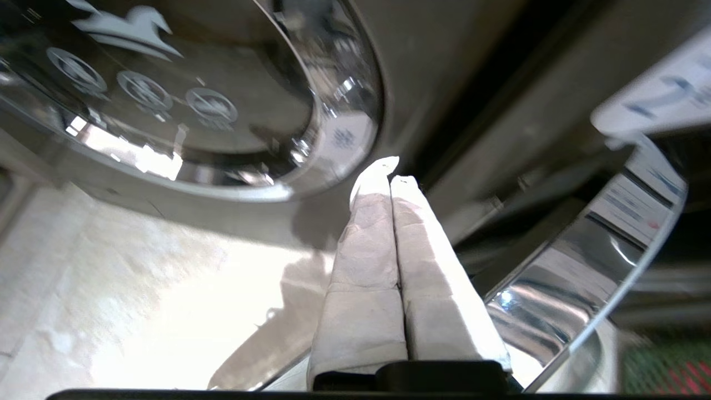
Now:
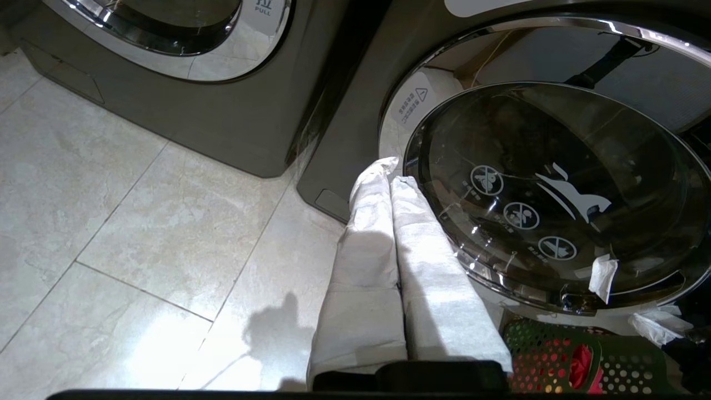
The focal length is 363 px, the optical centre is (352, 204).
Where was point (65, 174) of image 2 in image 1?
[145, 299]
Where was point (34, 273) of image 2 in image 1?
out of view
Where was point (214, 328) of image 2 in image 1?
out of view
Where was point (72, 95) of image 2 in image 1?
[129, 213]
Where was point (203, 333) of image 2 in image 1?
out of view
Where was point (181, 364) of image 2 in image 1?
out of view
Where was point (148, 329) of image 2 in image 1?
out of view
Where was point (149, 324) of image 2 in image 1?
out of view
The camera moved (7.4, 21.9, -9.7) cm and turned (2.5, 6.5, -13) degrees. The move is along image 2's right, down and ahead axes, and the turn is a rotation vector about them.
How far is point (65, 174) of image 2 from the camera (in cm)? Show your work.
Same point in image 1: (145, 299)
Lens distortion: small
Corrected for the turn = (145, 299) rotated by (-2.5, -6.5, 13) degrees = (64, 266)
Shift in y = 266 - 174 = 92 px
Pixels from centre = 266 - 204 = 62 px
Depth = (focal length * move down - pixels from centre * move ahead) / shift = (363 * 21.9 - 62 * (-9.7)) / 92 = (7949.7 - (-601.4)) / 92 = 8551.1 / 92 = 92.9 cm
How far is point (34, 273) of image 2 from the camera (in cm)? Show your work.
Same point in image 1: out of view, so can't triangulate
Depth: about 83.0 cm
